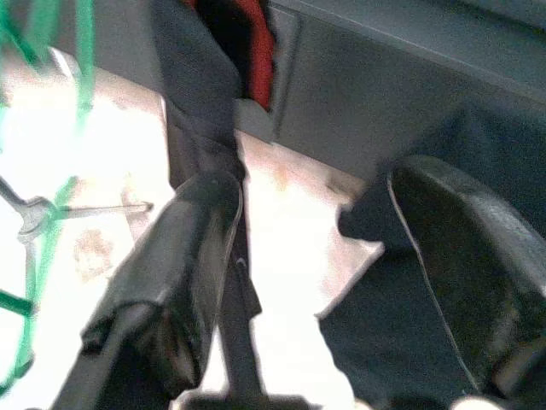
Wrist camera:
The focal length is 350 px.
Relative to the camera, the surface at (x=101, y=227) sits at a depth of 93.4 centimeters.
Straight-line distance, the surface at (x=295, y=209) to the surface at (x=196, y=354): 94.7 centimeters.
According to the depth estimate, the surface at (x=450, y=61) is 50.3 centimeters from the camera.
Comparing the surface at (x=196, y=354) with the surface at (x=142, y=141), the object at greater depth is the surface at (x=142, y=141).
